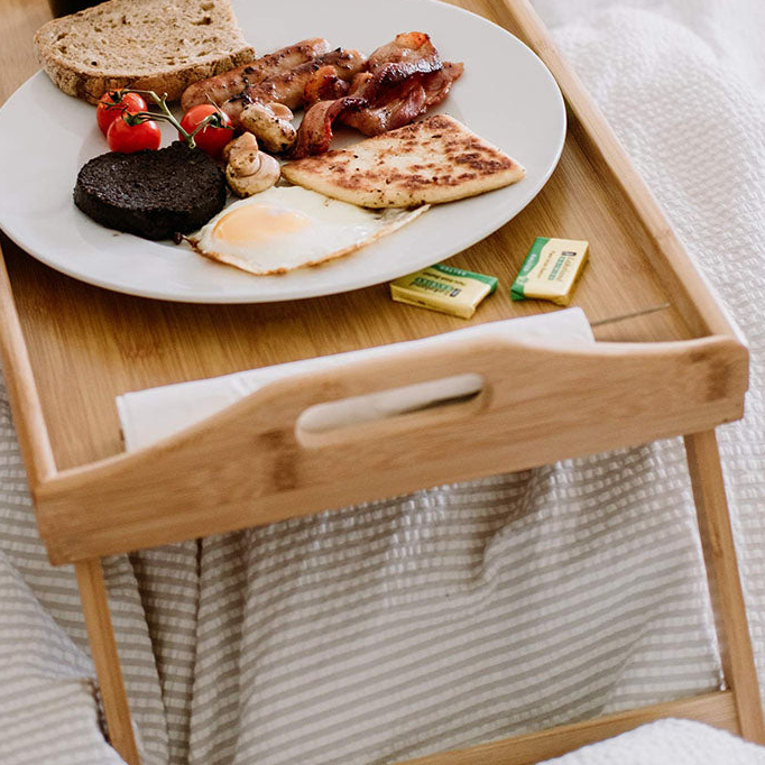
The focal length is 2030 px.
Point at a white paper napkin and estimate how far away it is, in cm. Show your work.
Location: (234, 386)
Edge pixels: (123, 423), (591, 332)
Apparent size = √((591 − 123)² + (423 − 332)²) = 477 px
Physical size ≈ 20.9 cm
Distance = focal length × physical size / apparent size = 2030 × 20.9 / 477 = 88.9 cm
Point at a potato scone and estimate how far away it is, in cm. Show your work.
Location: (408, 166)
Edge pixels: (285, 175), (514, 159)
Apparent size = √((514 − 285)² + (175 − 159)²) = 230 px
Physical size ≈ 11.1 cm
Distance = focal length × physical size / apparent size = 2030 × 11.1 / 230 = 98.0 cm
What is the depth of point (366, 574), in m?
0.951
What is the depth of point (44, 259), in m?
0.960
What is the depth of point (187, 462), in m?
0.858
